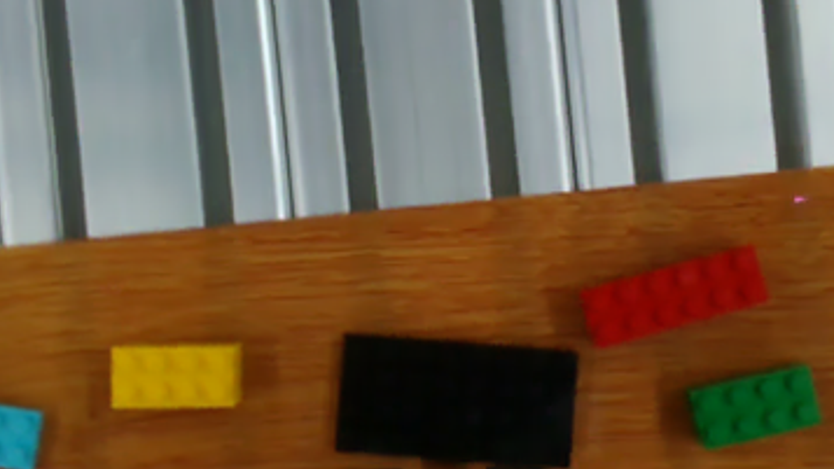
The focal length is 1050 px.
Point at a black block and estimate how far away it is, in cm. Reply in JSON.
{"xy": [459, 400], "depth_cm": 28.4}
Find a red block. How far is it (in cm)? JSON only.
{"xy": [678, 295], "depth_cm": 27.9}
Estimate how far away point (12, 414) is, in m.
0.282
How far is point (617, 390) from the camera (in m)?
0.290
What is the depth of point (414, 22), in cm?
29.3
